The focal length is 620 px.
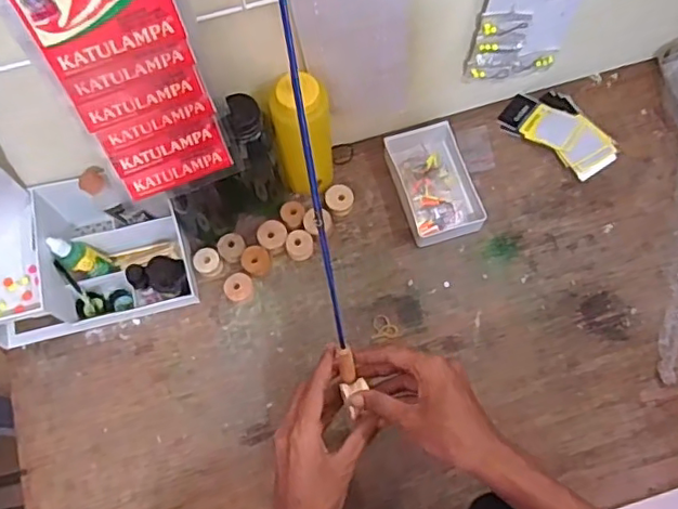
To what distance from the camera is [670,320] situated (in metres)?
0.707

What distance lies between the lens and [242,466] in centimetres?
66.7

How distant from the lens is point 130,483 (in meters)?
0.656

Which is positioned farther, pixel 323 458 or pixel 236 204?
pixel 236 204

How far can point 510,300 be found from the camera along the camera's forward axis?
715 mm

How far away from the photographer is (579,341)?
2.307 feet

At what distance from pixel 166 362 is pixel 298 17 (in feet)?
1.306

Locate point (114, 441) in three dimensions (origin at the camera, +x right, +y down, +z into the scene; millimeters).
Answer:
(-243, 202, 675)

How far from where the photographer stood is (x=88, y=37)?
444 mm

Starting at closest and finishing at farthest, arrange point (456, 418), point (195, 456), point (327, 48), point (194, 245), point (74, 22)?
point (74, 22), point (456, 418), point (327, 48), point (195, 456), point (194, 245)

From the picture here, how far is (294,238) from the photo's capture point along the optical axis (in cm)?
73.5

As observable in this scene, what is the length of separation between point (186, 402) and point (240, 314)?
0.114m

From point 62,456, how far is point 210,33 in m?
0.467

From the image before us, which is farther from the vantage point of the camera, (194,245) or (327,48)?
(194,245)

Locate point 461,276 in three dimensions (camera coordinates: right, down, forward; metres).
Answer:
(0.145, 0.026, 0.735)

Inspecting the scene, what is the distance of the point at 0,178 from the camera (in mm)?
600

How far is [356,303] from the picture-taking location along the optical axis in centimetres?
71.9

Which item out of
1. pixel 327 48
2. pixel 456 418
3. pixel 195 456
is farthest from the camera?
pixel 195 456

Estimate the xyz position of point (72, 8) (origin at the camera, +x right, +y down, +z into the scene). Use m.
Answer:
(-0.181, -0.167, 0.422)

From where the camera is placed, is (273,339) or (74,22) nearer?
(74,22)

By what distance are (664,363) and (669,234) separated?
0.160m

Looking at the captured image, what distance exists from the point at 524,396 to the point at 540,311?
0.327ft

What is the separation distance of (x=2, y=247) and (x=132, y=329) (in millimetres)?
166
